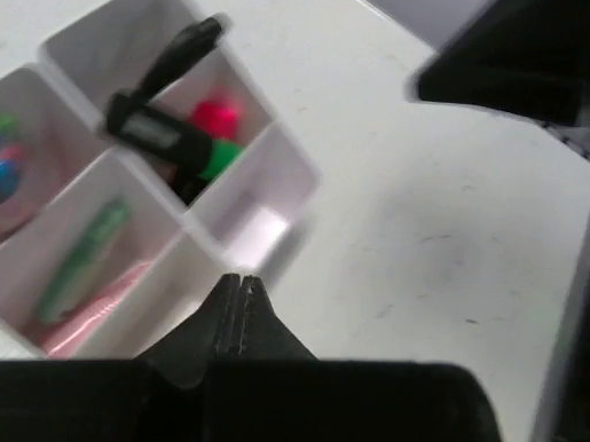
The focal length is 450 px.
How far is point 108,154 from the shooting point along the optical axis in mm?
204

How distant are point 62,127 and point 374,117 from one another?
0.950ft

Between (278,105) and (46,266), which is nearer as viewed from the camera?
(46,266)

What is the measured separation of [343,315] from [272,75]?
227mm

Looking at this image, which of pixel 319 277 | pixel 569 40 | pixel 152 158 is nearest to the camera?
pixel 569 40

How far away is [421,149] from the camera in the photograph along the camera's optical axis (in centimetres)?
43.7

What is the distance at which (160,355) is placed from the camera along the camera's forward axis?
0.079 m

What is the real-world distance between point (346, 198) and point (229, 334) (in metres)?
0.301

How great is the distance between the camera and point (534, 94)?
21.3cm

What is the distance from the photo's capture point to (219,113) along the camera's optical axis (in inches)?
11.58

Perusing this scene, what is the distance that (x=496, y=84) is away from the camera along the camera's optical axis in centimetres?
21.7

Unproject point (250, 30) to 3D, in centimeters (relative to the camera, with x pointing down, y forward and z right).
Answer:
(-18.3, 43.3, -4.3)

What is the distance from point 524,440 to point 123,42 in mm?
385

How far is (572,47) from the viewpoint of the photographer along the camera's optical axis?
0.192 metres

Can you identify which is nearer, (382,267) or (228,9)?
(382,267)

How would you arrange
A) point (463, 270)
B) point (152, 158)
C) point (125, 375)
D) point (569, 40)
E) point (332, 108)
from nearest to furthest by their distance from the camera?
point (125, 375) < point (569, 40) < point (152, 158) < point (463, 270) < point (332, 108)

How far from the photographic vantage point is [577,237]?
45.6cm

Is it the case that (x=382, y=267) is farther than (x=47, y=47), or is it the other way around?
(x=382, y=267)

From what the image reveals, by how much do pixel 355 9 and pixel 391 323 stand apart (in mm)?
343

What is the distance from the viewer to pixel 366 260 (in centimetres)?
36.3

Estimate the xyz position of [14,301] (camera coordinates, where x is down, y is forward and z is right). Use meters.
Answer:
(0.040, 0.209, -0.138)

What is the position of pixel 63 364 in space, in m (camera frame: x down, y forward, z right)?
(0.011, 0.032, -0.018)

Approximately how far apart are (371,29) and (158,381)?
0.512m
